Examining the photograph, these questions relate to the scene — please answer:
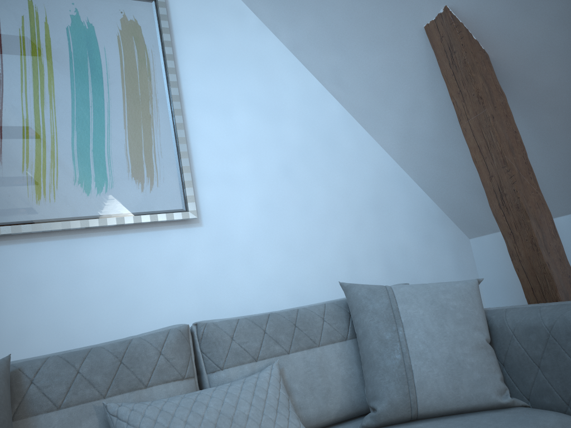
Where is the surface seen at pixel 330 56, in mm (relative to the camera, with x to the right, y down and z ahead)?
(242, -852, 2666)

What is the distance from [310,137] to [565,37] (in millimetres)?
1278

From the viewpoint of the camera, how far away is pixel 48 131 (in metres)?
2.10

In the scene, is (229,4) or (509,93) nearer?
(509,93)

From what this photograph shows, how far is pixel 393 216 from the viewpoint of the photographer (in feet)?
9.40

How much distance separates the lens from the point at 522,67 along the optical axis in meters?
2.10

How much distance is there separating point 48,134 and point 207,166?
28.1 inches

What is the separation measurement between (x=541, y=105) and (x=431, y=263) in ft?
3.59

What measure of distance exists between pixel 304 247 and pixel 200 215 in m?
0.57

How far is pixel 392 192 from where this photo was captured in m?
2.90

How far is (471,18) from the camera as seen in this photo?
2071 millimetres

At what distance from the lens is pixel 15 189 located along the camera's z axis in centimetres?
199

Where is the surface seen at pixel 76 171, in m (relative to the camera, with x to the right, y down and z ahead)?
(-0.89, -0.18, 2.11)

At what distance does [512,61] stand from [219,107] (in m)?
1.38

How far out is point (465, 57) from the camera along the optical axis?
81.6 inches

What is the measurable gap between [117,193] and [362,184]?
134 centimetres

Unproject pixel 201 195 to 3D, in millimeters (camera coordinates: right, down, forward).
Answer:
(-405, -87, 2372)

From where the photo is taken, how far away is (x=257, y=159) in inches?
101

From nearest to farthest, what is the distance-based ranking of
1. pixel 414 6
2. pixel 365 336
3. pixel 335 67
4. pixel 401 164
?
pixel 365 336 < pixel 414 6 < pixel 335 67 < pixel 401 164

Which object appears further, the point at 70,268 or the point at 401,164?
the point at 401,164

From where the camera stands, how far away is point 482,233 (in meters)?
2.98

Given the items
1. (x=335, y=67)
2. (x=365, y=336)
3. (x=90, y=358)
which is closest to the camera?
(x=90, y=358)
